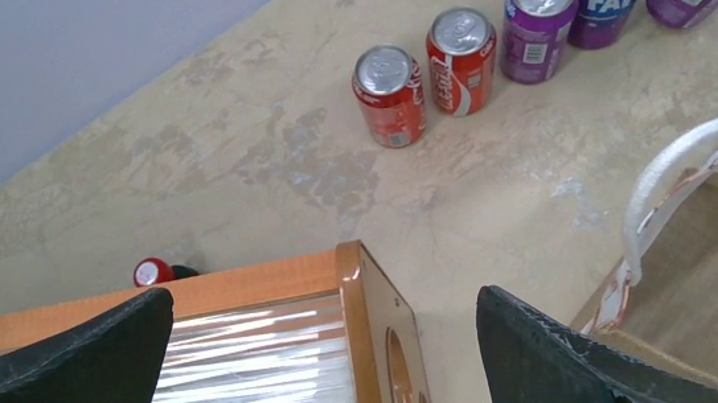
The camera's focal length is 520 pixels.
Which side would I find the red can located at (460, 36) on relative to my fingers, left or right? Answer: From what I can see, right.
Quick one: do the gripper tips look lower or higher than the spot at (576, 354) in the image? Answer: In the image, the gripper tips appear higher than the spot at (576, 354).
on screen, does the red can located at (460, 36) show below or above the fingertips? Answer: In the photo, the red can located at (460, 36) is above the fingertips.
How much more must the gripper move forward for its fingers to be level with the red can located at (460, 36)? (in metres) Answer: Something like 0.348 metres.
